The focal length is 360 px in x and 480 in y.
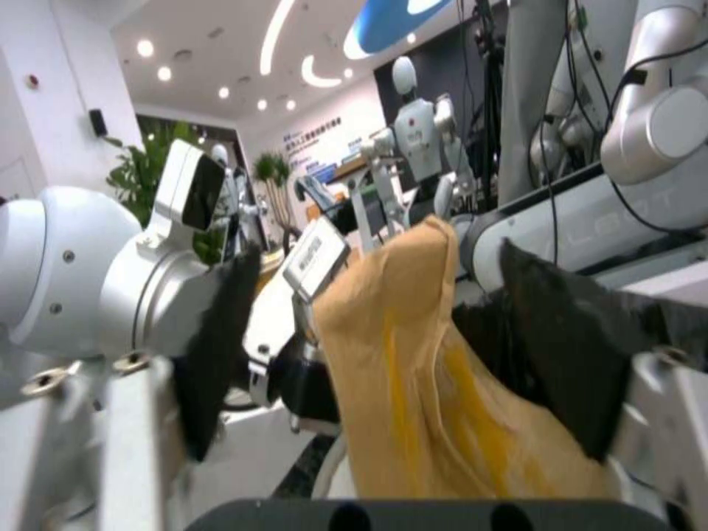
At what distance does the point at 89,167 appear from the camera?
3060 mm

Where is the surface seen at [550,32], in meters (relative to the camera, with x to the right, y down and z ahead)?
(0.537, -0.469, 0.980)

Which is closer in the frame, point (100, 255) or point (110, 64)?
point (100, 255)

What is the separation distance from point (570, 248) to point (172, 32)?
14.611 ft

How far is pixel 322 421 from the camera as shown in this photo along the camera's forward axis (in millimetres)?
209

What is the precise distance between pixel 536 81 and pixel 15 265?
1.177 meters

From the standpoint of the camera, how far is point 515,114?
3.645 ft

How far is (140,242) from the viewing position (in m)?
0.243

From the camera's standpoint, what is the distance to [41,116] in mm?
2828

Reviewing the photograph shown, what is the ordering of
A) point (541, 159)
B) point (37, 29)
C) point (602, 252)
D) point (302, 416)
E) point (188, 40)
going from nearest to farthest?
1. point (302, 416)
2. point (602, 252)
3. point (541, 159)
4. point (37, 29)
5. point (188, 40)

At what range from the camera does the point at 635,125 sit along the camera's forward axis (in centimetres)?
55.0

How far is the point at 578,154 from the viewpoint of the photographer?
3.571 ft

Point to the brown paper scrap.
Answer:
(435, 383)

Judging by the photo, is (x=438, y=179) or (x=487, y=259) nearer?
(x=487, y=259)

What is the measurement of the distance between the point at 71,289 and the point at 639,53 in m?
0.780

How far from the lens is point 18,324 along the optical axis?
22.3cm

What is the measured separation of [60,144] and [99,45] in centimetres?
99.4

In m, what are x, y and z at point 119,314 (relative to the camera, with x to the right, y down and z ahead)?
(-0.148, 0.025, 0.225)
